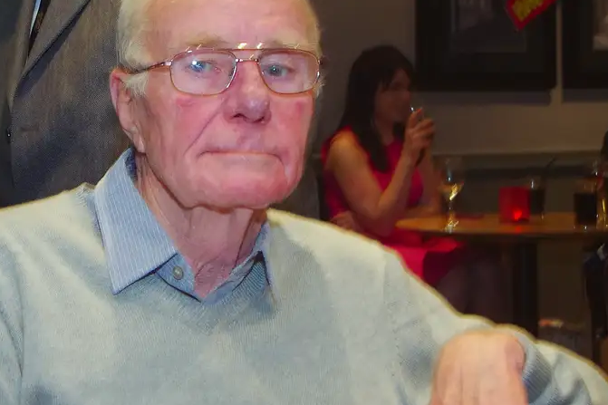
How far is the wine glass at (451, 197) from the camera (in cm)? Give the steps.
Opposite edges: (452, 156), (453, 229)
Actual size: about 25.2 cm
Size in the image = sqrt((453 - 452)^2 + (229 - 156)^2) = 73 px
Focal length: about 1530 px
Distance = focal length * actual size / size in the image = 1530 * 25.2 / 73 = 528.2 cm
